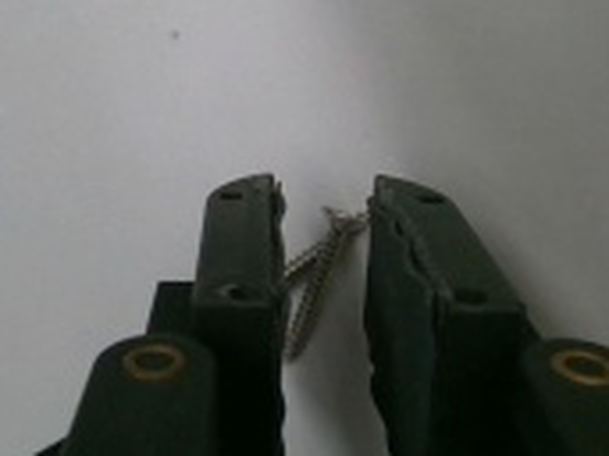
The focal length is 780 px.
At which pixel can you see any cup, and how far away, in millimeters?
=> I can't spot any cup.
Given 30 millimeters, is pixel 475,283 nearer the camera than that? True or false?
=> false
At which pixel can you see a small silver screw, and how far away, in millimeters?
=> 311,279, 121 millimeters
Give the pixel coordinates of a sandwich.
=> I can't find the sandwich in this picture.
